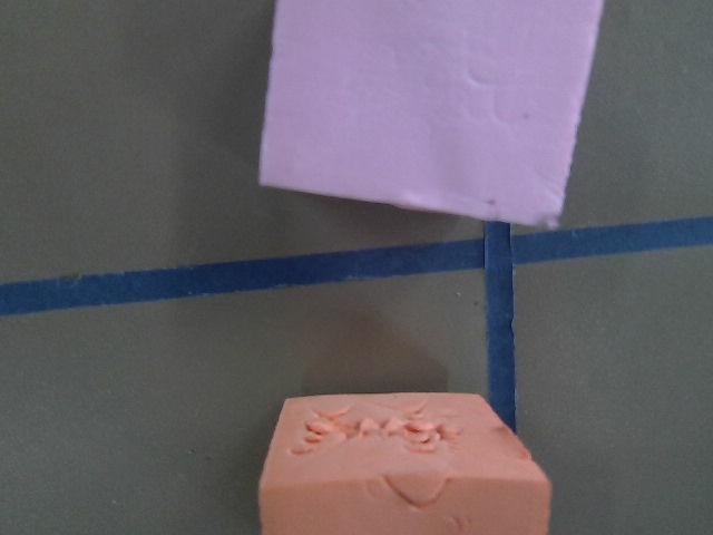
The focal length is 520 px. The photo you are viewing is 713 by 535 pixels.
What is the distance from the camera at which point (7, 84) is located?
14.4cm

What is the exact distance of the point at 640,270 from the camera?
0.18 meters

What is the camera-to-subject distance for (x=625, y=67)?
164 mm

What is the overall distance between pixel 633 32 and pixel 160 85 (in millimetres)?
146

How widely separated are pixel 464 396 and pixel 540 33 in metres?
0.10

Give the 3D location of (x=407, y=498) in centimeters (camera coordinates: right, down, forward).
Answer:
(1.1, 4.9, 11.1)

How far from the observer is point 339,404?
5.90 inches

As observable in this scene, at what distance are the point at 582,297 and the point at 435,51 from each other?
111mm

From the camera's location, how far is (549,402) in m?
0.18

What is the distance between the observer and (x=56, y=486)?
0.17m

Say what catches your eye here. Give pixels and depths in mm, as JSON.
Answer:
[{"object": "orange block", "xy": [406, 478], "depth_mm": 112}, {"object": "pink-lilac block", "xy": [430, 101], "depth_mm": 103}]

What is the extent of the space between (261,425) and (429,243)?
82 millimetres

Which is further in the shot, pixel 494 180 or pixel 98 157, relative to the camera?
pixel 98 157

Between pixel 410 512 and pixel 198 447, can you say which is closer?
pixel 410 512

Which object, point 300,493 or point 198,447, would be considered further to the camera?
point 198,447

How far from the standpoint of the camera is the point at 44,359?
6.30 inches

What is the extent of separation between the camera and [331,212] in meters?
0.16

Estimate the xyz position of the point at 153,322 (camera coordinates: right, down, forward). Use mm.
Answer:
(-64, 17, 162)
